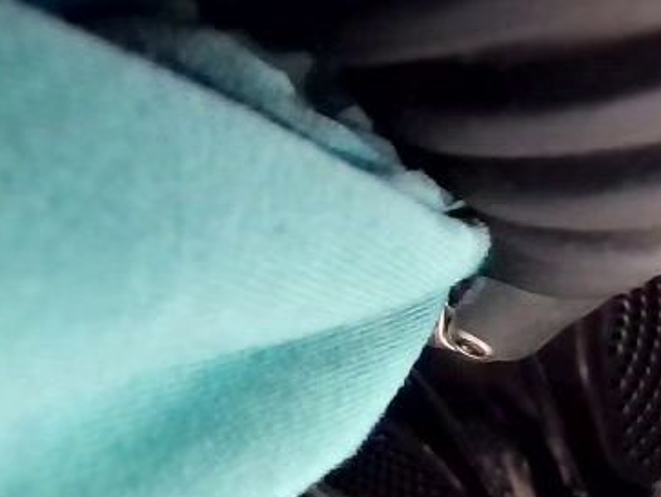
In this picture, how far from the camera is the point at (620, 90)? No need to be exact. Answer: 8 centimetres
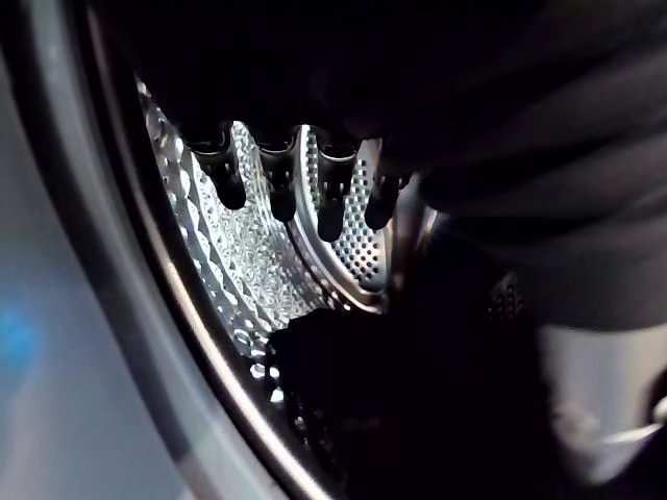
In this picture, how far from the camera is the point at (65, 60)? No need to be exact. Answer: 10 centimetres
